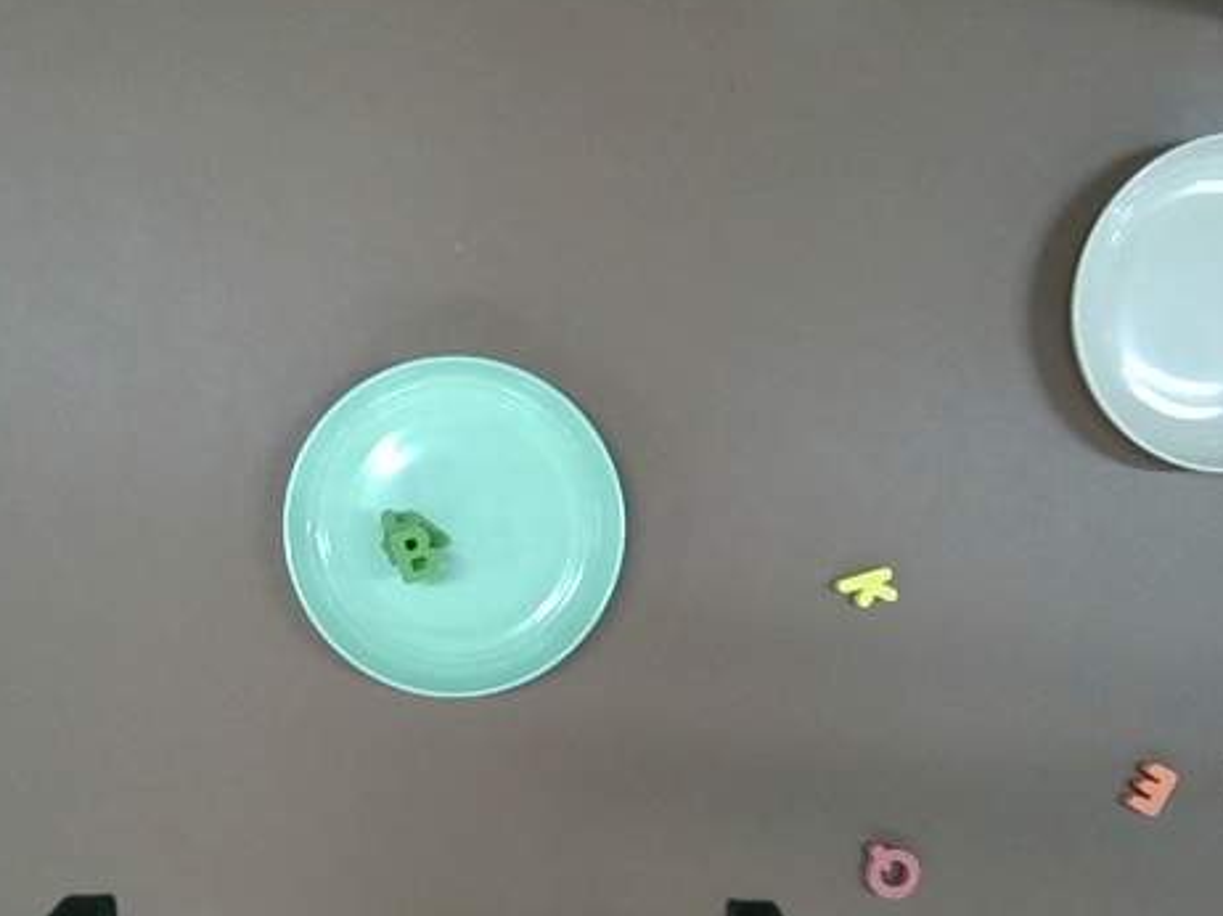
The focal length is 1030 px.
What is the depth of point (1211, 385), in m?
0.629
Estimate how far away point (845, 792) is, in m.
0.652
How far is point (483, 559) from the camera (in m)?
0.626
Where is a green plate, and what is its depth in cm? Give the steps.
Location: (467, 440)
Edges: (284, 526), (623, 526)
Apparent span = 623 - 284 = 339 px
Physical span ≈ 19.9 cm
Depth = focal length × physical span / apparent span = 1030 × 19.9 / 339 = 60.5 cm
